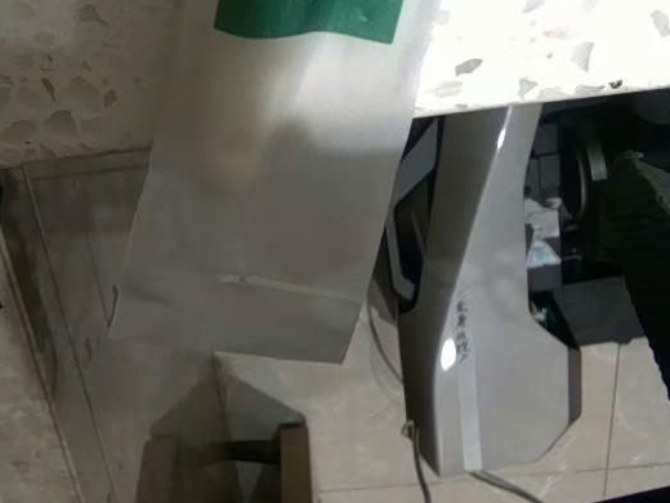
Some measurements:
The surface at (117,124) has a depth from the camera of 0.129 m.
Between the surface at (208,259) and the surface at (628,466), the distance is 1.307 m.
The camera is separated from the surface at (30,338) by 0.471 m.
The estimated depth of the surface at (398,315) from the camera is 0.954 m.
